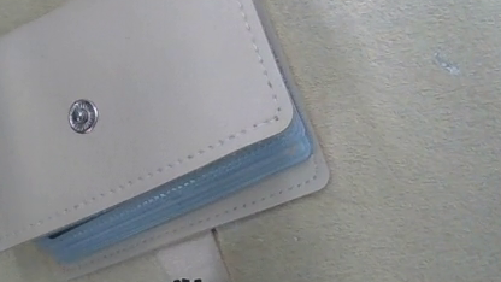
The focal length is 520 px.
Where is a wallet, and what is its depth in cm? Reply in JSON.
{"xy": [130, 137], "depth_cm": 13.3}
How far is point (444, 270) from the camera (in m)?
0.148
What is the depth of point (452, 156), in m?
0.144
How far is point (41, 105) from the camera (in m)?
0.144
